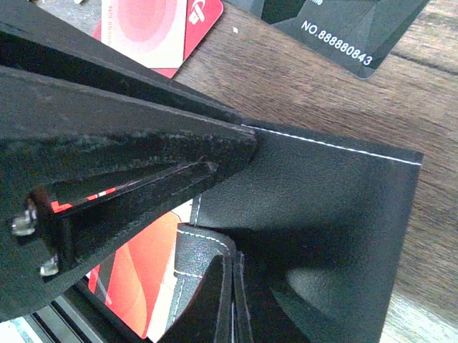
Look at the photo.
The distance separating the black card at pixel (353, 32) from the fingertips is 90 mm.
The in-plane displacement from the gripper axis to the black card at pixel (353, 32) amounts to 40 mm right and 74 mm up.
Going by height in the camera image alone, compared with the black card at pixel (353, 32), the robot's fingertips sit lower.
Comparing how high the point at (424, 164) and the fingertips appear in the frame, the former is higher.
